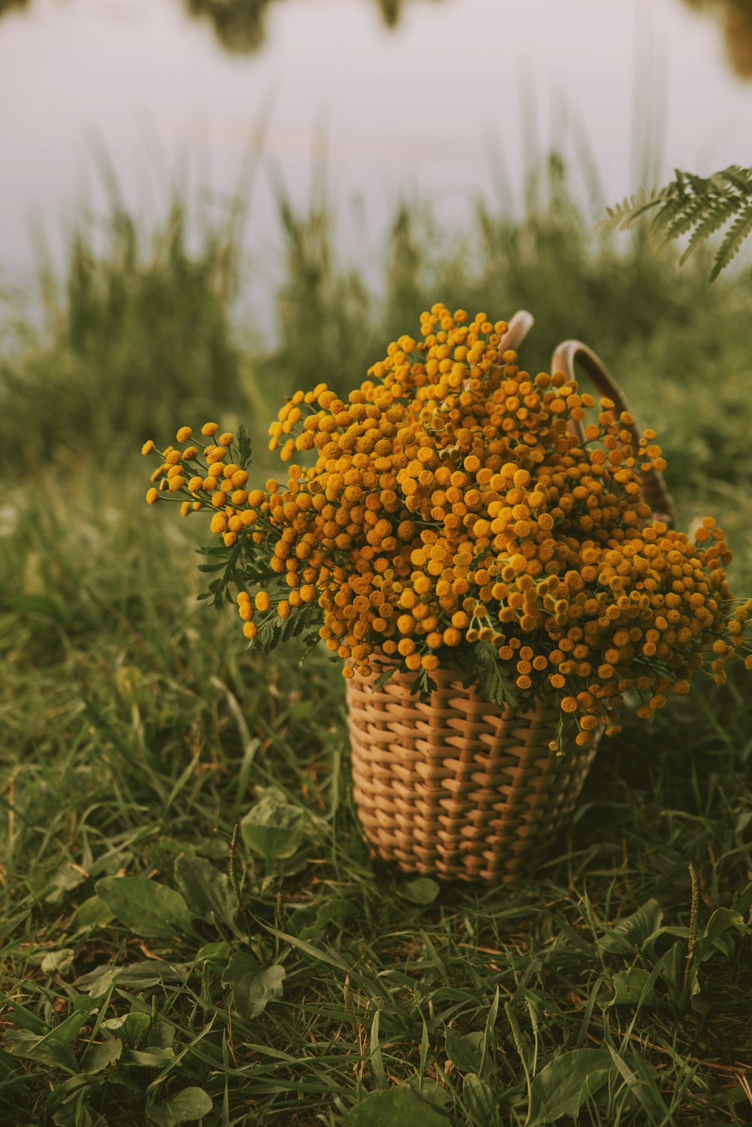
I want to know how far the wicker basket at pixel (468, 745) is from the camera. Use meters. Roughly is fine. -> 0.81 meters
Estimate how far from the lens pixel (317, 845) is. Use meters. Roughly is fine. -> 0.91 meters
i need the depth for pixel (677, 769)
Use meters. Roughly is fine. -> 0.96 meters
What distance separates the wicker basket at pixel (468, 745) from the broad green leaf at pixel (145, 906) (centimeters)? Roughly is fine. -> 22 centimeters
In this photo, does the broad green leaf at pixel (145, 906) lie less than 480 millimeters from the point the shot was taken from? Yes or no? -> no
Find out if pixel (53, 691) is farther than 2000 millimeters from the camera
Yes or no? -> no
